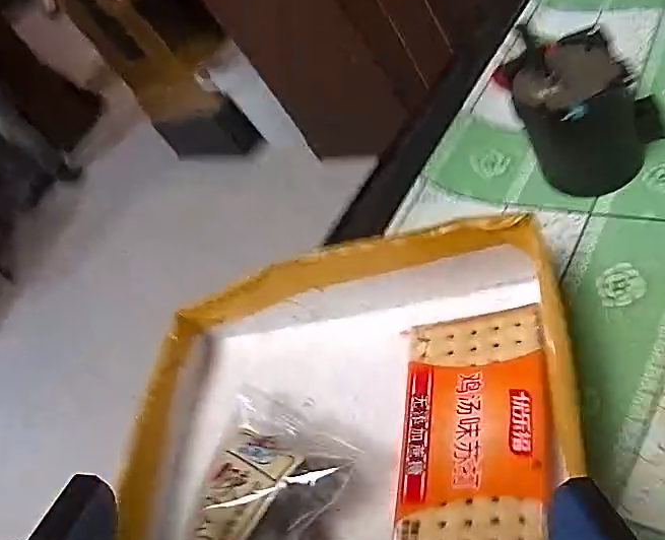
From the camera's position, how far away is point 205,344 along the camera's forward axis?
32.3 centimetres

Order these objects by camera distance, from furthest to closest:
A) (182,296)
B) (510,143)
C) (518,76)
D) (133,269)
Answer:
(133,269) → (182,296) → (510,143) → (518,76)

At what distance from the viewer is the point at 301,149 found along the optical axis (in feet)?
6.649

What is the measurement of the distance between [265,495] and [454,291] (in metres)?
0.118

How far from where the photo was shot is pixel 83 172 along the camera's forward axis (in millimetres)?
3109

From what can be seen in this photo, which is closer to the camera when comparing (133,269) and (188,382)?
(188,382)

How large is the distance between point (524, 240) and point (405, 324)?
0.066 m

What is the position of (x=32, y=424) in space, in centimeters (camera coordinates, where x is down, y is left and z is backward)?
(50.1, 99.5, -185.3)

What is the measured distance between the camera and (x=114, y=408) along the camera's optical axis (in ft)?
5.507

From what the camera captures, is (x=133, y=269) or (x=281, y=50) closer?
(x=281, y=50)

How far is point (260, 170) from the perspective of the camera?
6.837ft

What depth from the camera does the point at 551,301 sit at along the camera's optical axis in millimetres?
212

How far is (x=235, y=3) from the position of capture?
148.4 cm

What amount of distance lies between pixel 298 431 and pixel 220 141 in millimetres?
2041

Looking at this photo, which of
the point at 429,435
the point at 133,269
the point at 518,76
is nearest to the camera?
the point at 429,435

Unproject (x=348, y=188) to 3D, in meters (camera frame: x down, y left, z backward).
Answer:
(-0.232, -0.046, -1.759)

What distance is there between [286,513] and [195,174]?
2.224 m

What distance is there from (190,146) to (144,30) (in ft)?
1.875

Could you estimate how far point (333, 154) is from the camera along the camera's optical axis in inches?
73.54

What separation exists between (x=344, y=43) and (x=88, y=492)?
1.471m

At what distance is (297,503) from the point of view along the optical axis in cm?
22.0

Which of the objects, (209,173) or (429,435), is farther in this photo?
(209,173)

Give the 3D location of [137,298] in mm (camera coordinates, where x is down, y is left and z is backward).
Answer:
(91, 641, -1982)
